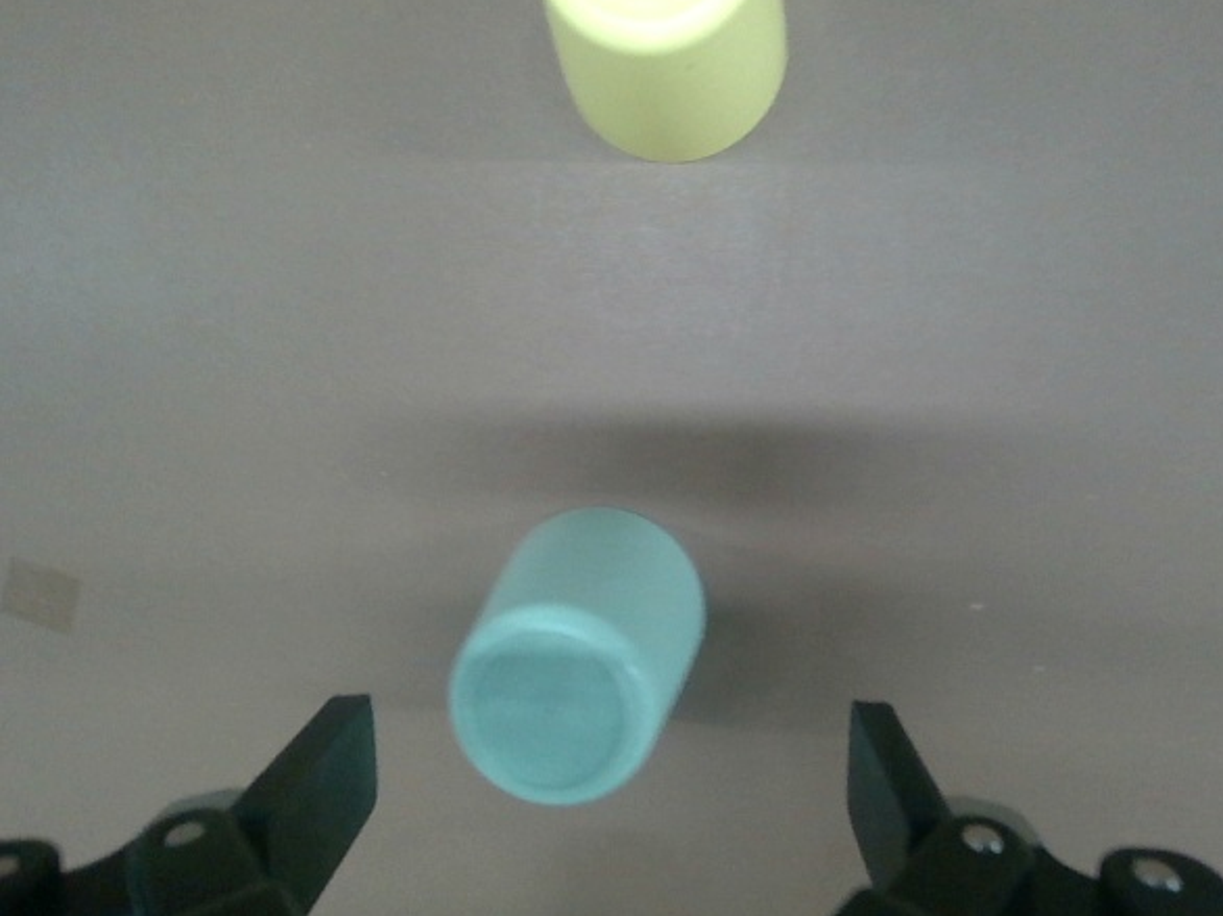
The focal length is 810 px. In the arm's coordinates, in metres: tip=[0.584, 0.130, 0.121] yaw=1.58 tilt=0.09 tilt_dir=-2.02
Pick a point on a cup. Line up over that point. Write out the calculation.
Cup: at (577, 649)
Spot straight below the gripper: (648, 631)
Gap right in the picture ≈ -0.017 m
Gap up in the picture ≈ -0.001 m
Picture right, in the arm's axes = (cos(yaw), sin(yaw)) = (cos(1.58), sin(1.58)) = (-0.009, 1.000)
Picture up, in the arm's axes = (-sin(yaw), cos(yaw)) = (-1.000, -0.009)
Move = gap right × picture right + gap up × picture up = -0.017 × (-0.009, 1.000) + (-0.001) × (-1.000, -0.009) = (0.001, -0.017) m
New position = tip + move = (0.584, 0.130) + (0.001, -0.017) = (0.585, 0.113) m
Distance to move = √(0.001² + (-0.017)²) = 0.017 m
Lined up to begin with (within 0.02 m)? 0.017 < 0.02, so yes
